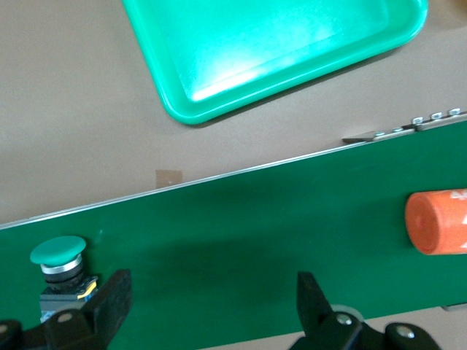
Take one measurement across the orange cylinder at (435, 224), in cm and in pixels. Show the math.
Physical size ≈ 4.5 cm
Edge pixels: (435, 191), (435, 254)
Size in pixels = 254 − 191 = 63 px
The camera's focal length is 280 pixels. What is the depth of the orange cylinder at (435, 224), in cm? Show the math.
Distance from the camera = focal length × physical size / size in pixels = 280 × 4.5 / 63 = 20.0 cm
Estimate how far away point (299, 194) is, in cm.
23.0
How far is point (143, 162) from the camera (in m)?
0.305
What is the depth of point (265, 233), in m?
0.236
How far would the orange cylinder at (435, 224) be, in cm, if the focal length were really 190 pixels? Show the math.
Distance from the camera = focal length × physical size / size in pixels = 190 × 4.5 / 63 = 13.6 cm
